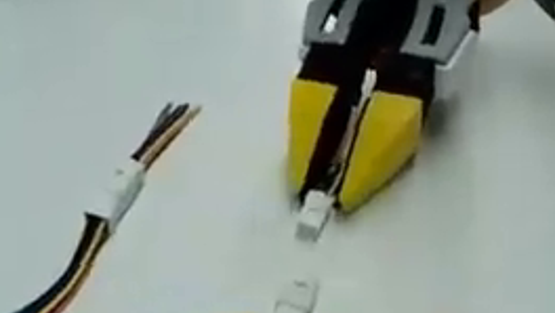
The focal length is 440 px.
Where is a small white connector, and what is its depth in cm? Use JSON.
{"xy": [318, 202], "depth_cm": 16.4}
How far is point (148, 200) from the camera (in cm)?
17.4
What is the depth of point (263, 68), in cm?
28.0
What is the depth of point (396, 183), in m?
0.188
